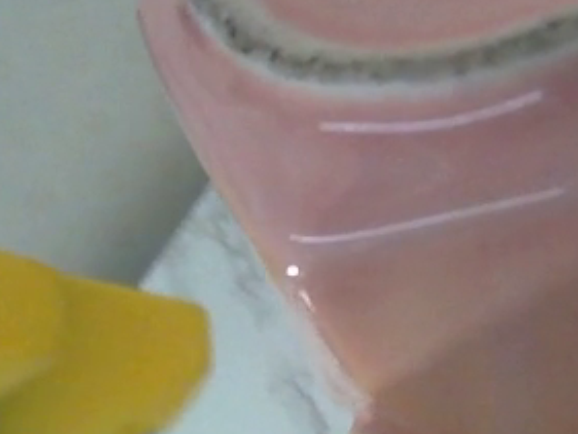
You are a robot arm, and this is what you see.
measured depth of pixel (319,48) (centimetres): 6.7
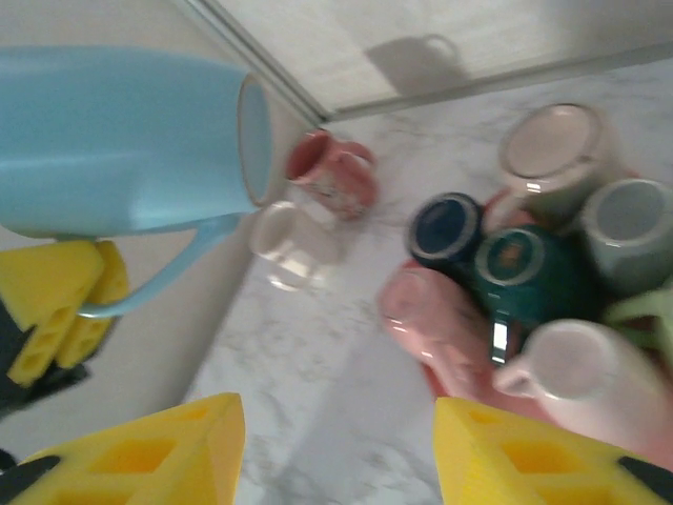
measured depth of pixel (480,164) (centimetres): 52.1
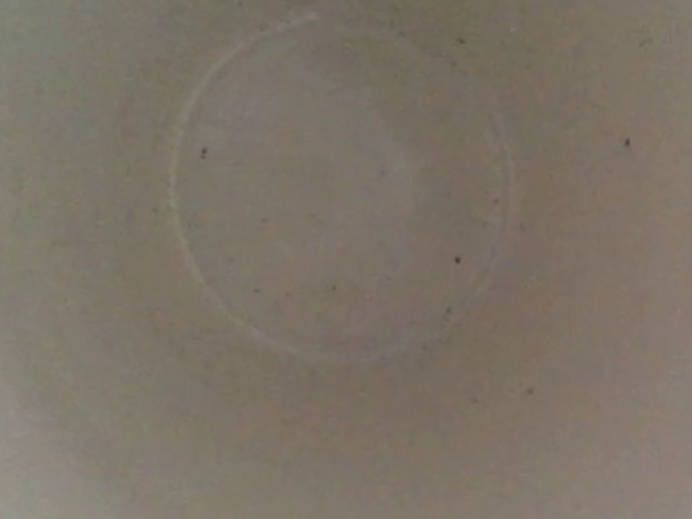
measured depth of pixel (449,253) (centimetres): 13.8
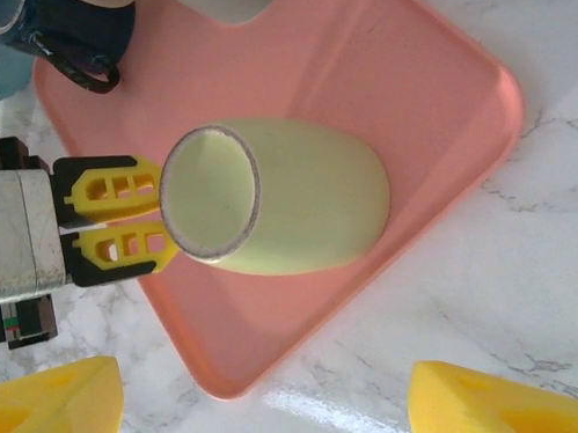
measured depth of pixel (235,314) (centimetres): 31.0
